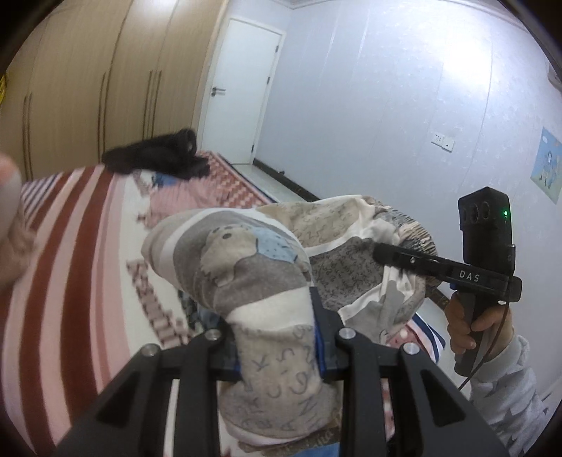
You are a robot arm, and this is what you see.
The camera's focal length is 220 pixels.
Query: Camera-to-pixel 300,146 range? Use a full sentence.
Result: From where the picture was taken, pixel 300,146 is about 219 cm away.
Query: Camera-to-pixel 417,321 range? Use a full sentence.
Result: From where the picture was taken, pixel 417,321 is about 41 cm away.
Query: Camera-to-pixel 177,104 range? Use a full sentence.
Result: From where the picture was taken, pixel 177,104 is about 146 cm away.
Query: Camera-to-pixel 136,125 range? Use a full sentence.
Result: From where the picture was taken, pixel 136,125 is about 134 cm away.
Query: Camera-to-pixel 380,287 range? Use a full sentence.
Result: From where the picture was taken, pixel 380,287 is about 17 cm away.
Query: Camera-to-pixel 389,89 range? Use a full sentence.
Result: From where the picture was taken, pixel 389,89 is about 125 cm away.
